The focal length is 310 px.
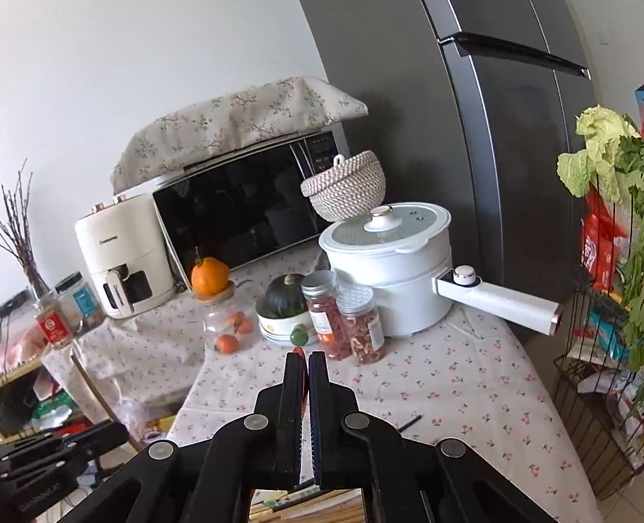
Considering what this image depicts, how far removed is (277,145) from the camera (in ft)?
2.164

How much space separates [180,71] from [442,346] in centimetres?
105.2

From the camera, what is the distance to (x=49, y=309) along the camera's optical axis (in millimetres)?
577

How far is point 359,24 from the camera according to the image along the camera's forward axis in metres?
0.645

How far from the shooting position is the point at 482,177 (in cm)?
55.9

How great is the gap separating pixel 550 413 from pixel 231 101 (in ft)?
2.559

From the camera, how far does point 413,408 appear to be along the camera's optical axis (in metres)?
0.370

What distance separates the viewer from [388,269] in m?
0.449

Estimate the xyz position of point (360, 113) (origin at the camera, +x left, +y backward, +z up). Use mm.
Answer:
(-90, -642, 340)

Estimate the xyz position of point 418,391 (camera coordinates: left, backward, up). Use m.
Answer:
(-0.139, -0.396, -0.182)

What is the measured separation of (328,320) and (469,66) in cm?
54.1

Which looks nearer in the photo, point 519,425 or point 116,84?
point 519,425

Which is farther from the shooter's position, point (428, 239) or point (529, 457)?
point (428, 239)

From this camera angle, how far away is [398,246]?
0.428 meters

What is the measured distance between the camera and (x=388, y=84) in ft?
2.249

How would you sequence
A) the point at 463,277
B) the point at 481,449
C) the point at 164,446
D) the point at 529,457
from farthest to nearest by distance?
the point at 463,277
the point at 481,449
the point at 529,457
the point at 164,446

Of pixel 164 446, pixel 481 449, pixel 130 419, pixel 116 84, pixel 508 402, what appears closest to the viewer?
pixel 164 446

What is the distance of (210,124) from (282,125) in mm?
157

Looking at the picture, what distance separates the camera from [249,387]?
1.612 feet

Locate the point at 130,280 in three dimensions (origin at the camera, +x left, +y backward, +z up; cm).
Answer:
(47.1, -65.4, -3.9)

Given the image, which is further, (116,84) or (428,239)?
(116,84)

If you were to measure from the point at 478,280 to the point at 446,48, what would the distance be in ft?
1.500

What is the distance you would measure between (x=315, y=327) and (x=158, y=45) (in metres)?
1.012
